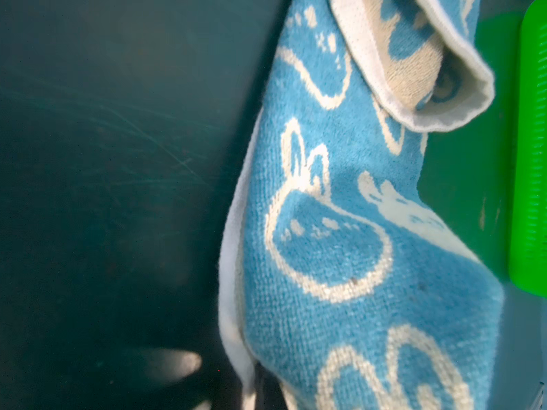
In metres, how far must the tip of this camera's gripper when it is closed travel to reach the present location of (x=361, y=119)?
0.111

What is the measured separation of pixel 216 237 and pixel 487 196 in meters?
0.283

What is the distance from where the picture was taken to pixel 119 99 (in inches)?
2.58

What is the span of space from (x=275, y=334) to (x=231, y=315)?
0.74 inches

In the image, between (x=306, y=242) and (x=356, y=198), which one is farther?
(x=356, y=198)

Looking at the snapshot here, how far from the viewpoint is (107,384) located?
0.066m

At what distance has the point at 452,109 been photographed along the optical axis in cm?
14.6

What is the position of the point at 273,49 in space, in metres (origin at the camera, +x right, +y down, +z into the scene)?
(-0.001, -0.060, 0.097)

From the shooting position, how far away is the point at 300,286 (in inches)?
2.87

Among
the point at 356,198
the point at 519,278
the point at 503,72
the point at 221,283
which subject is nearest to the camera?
the point at 221,283

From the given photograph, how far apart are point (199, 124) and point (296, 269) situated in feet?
0.189

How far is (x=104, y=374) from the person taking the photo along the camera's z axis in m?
0.065

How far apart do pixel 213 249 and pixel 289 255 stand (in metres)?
0.029

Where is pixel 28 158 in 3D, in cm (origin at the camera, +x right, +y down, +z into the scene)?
(-6.4, -1.2, 5.4)

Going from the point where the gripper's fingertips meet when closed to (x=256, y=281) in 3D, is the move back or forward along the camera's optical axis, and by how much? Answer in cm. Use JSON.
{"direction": "back", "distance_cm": 1.8}

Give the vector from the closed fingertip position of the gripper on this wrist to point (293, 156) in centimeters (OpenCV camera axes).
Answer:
(1.8, -7.1, 0.0)

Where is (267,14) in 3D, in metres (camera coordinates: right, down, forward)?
(-0.003, -0.071, 0.094)

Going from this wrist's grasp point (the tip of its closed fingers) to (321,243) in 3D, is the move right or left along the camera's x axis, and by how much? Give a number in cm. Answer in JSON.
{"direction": "right", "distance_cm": 2.7}

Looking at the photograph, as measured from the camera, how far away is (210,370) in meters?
0.086

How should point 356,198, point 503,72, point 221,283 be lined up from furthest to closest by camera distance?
point 503,72 > point 356,198 > point 221,283

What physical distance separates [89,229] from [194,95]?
2.06 inches

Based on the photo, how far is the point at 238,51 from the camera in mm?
88

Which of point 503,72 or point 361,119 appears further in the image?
point 503,72

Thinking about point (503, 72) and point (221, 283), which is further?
point (503, 72)

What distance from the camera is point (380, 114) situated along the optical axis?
12.8cm

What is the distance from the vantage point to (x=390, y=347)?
7.0 cm
